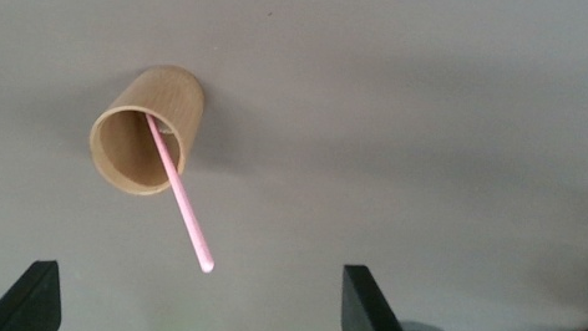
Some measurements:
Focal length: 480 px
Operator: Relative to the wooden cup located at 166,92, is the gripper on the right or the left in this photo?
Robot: right
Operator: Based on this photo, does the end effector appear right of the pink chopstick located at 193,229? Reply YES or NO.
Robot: YES
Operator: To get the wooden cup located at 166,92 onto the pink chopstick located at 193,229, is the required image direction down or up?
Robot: down
